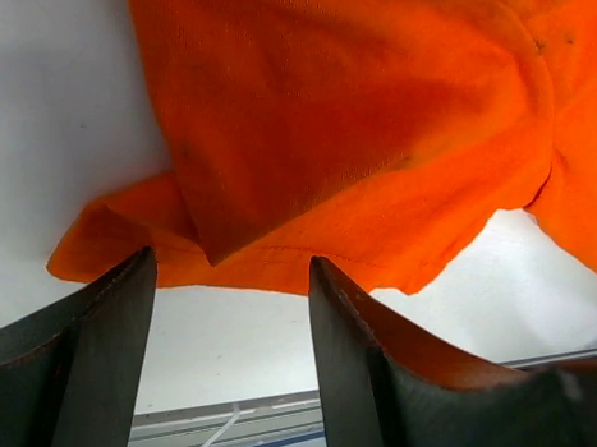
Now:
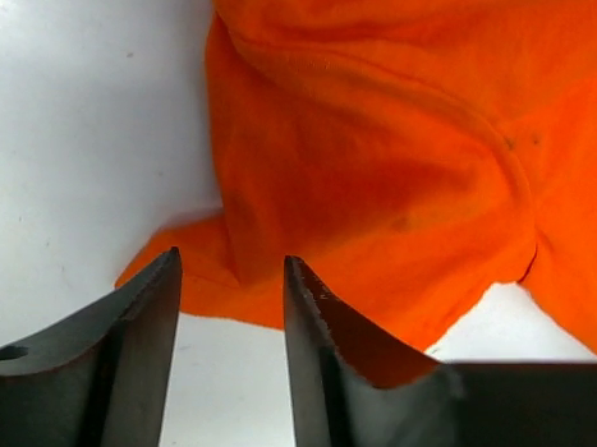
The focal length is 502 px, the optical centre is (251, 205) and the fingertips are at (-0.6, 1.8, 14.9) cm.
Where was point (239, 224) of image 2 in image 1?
[194, 182]
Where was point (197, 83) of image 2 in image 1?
out of view
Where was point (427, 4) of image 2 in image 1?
out of view
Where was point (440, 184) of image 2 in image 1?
[449, 107]
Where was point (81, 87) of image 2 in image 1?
out of view
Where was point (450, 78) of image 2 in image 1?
out of view
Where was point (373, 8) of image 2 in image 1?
out of view
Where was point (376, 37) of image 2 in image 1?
out of view
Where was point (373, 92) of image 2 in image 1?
out of view
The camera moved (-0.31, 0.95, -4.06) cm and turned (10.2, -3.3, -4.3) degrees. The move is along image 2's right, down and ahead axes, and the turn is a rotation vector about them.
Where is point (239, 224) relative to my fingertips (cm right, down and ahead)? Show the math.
Same point in image 1: (194, 182)
Lens distortion: small
With the camera's turn undone = (194, 182) rotated by (-10.2, 3.3, 4.3) degrees = (221, 268)
Shift in y = 268 - 224 = 44 px
Pixels from centre = 268 - 205 = 63 px
Depth = (focal length × move down - pixels from centre × move ahead) / shift = (502 × 0.95 - 63 × (-4.06)) / 44 = (476.9 - (-255.78)) / 44 = 732.68 / 44 = 16.7 cm
Right of the camera = (x - centre x) × depth / focal length = (239 - 251) × 16.7 / 502 = -0.4 cm
Down from the camera = (y - centre y) × depth / focal length = (224 - 205) × 16.7 / 502 = 0.6 cm
From the fingertips = (right, down, depth) - fingertips = (-0.4, 0.6, 16.7) - (-0.6, 1.8, 14.9) = (0.2, -1.2, 1.8) cm
Between the fingers? no
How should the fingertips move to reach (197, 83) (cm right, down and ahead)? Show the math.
Same point in image 1: out of view, so can't triangulate
Depth ≈ 14.4 cm
Right of the camera = (x - centre x) × depth / focal length = (197 - 251) × 14.4 / 502 = -1.5 cm
Down from the camera = (y - centre y) × depth / focal length = (83 - 205) × 14.4 / 502 = -3.5 cm
From the fingertips = (right, down, depth) - fingertips = (-1.5, -3.5, 14.4) - (-0.6, 1.8, 14.9) = (-0.9, -5.3, -0.5) cm
Between the fingers? no
